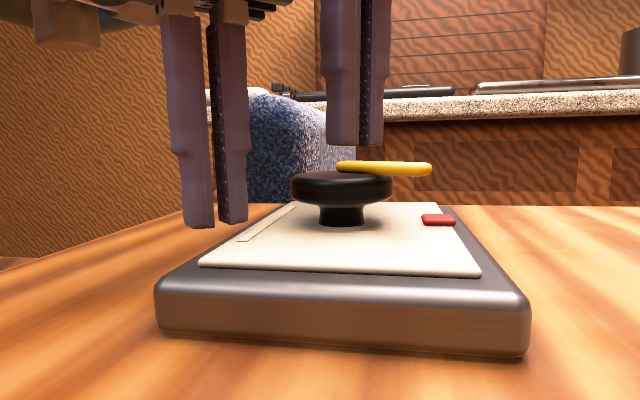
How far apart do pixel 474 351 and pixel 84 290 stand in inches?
6.96

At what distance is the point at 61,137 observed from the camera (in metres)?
2.347

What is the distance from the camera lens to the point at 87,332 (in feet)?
0.483

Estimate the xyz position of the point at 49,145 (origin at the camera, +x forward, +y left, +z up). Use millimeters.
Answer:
(2370, 1645, 331)

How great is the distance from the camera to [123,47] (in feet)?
7.174

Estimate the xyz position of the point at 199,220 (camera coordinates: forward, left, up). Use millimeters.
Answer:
(189, 58, -10)

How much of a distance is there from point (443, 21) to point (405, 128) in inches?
15.29

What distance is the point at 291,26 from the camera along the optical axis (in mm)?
2002

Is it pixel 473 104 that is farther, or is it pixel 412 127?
pixel 412 127

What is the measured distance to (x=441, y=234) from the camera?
179mm

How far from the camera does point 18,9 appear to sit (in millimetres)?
364

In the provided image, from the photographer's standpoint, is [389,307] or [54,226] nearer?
[389,307]

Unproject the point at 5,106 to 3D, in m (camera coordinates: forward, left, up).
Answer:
(2.385, 1.924, 0.572)

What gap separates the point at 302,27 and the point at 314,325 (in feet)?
6.829

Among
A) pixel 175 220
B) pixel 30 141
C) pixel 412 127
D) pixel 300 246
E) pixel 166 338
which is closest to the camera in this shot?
pixel 166 338

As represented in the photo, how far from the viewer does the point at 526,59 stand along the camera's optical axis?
1313 mm

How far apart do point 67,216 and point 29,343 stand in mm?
2715

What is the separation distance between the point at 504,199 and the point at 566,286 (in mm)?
1256

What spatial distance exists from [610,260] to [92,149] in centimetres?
261.4

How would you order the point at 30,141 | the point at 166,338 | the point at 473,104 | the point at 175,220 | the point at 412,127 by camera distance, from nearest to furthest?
1. the point at 166,338
2. the point at 175,220
3. the point at 473,104
4. the point at 412,127
5. the point at 30,141

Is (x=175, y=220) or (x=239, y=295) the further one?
(x=175, y=220)

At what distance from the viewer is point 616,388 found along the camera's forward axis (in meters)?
0.108

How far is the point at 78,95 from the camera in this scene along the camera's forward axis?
89.89 inches
